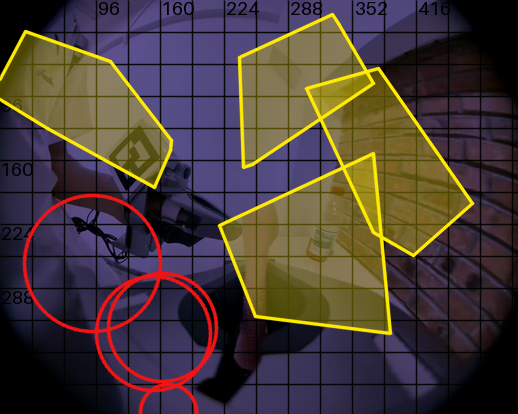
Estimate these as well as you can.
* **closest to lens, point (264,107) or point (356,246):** Point (356,246).
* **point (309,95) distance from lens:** 0.422 m.
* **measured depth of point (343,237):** 0.416 m.
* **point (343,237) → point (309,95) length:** 0.632 m.
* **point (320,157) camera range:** 0.503 m.
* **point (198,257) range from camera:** 0.291 m.
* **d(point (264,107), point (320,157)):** 0.389 m.
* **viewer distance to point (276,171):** 0.628 m.
